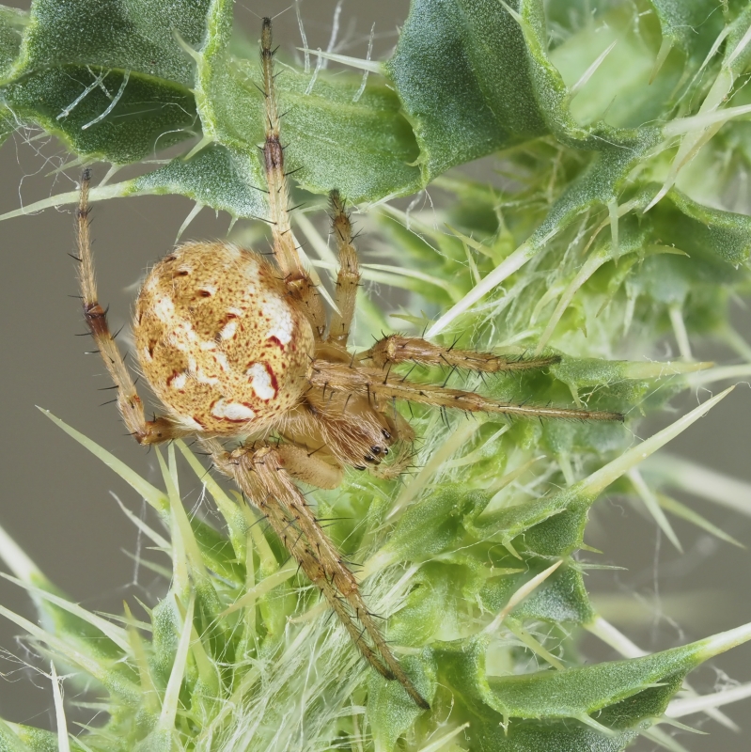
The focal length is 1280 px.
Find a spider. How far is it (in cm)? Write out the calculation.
Pixel: (283, 376)
Edges: (86, 174), (424, 705)
Size in the image = √((424 − 86)² + (705 − 174)²) = 629 px
Actual size ≈ 2.0 cm
Distance = focal length × actual size ÷ size in the image = 1280 × 2.0 ÷ 629 = 4.1 cm
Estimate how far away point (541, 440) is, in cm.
3.6
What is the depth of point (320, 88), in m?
0.036
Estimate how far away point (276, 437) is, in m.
0.043
